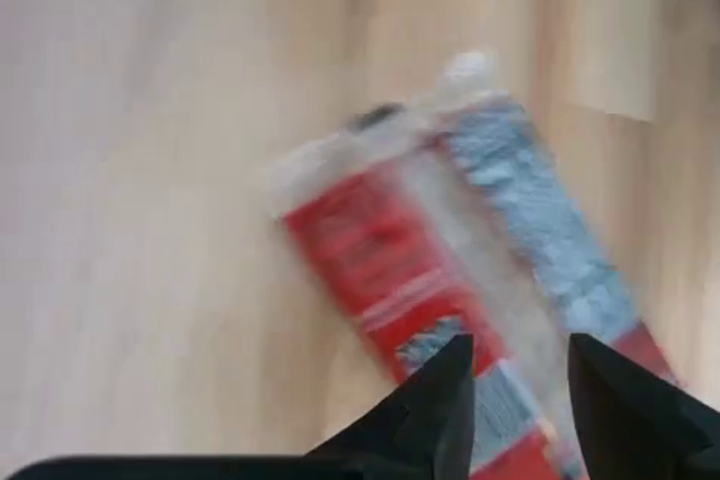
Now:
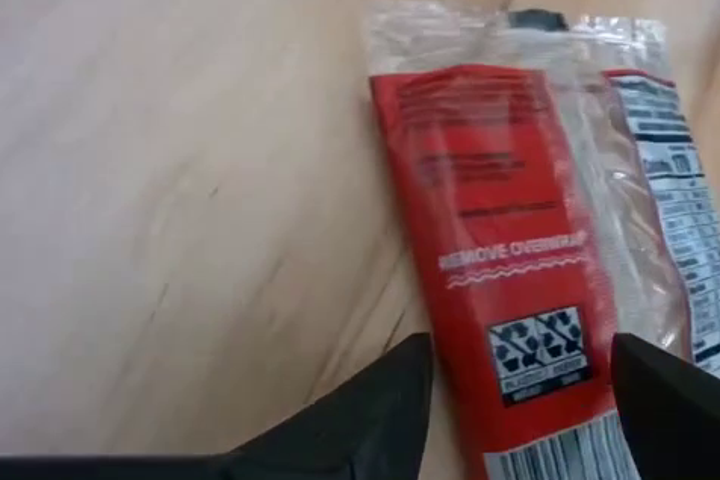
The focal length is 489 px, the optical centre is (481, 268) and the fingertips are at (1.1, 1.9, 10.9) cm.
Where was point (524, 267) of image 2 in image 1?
[411, 303]
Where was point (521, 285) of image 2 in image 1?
[411, 314]
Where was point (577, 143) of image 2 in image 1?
[429, 200]
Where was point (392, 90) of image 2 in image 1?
[292, 223]
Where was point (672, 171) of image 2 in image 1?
[515, 184]
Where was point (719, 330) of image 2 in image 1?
[573, 280]
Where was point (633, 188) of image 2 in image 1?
[482, 210]
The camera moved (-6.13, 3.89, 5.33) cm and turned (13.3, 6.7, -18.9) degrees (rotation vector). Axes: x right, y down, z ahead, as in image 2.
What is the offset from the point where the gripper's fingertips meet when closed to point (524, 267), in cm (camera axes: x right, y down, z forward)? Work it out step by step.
In image 1: (411, 303)
Lens distortion: small
Corrected for the turn = (411, 303) rotated by (-13.3, -6.7, 18.9) degrees = (321, 385)
Shift in x = 321 − 524 = -203 px
Pixels from centre = 321 − 481 = -160 px
Depth = (focal length × move right − pixels from centre × move ahead) / shift = (489 × (-6.13) − (-160) × 5.33) / (-203) = (-2997.57 − (-852.8)) / (-203) = -2144.77 / (-203) = 10.6 cm
Right of the camera = (x − centre x) × depth / focal length = (524 − 481) × 10.6 / 489 = 0.9 cm
Down from the camera = (y − centre y) × depth / focal length = (267 − 268) × 10.6 / 489 = 0.0 cm
From the fingertips = (right, down, depth) − fingertips = (0.9, 0.0, 10.6) − (1.1, 1.9, 10.9) = (-0.2, -1.9, -0.3) cm
Between the fingers? no
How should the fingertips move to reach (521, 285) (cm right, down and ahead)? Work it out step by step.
In image 1: (411, 314)
Lens distortion: small
Corrected for the turn = (411, 314) rotated by (-13.3, -6.7, 18.9) degrees = (316, 396)
Shift in x = 316 − 521 = -205 px
Pixels from centre = 316 − 481 = -165 px
Depth = (focal length × move right − pixels from centre × move ahead) / shift = (489 × (-6.13) − (-165) × 5.33) / (-205) = (-2997.57 − (-879.45)) / (-205) = -2118.12 / (-205) = 10.3 cm
Right of the camera = (x − centre x) × depth / focal length = (521 − 481) × 10.3 / 489 = 0.8 cm
Down from the camera = (y − centre y) × depth / focal length = (285 − 268) × 10.3 / 489 = 0.4 cm
From the fingertips = (right, down, depth) − fingertips = (0.8, 0.4, 10.3) − (1.1, 1.9, 10.9) = (-0.3, -1.5, -0.6) cm
Between the fingers? maybe
